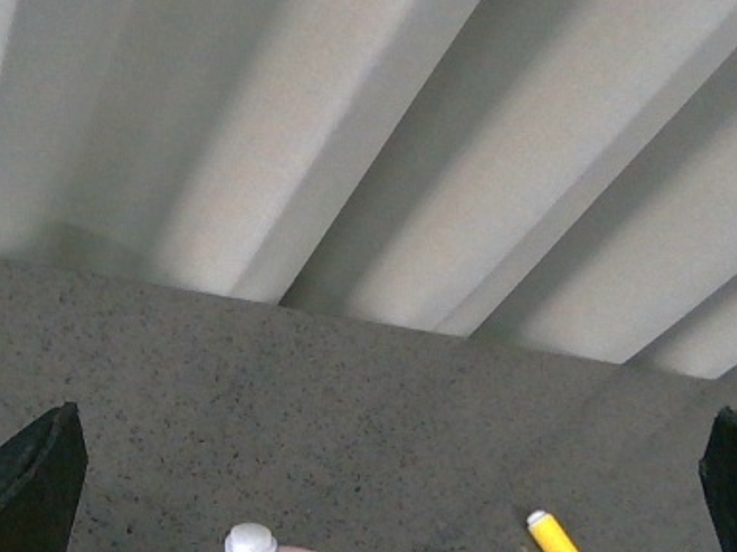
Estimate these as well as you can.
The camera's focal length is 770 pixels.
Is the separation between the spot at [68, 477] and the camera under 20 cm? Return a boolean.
true
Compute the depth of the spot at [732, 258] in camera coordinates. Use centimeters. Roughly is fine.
around 57 cm
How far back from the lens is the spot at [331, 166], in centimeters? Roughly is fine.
around 41 cm
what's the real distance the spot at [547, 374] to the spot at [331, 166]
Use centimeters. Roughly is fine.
around 29 cm
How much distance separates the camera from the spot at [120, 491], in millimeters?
around 333 mm
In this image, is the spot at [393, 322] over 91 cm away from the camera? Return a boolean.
false
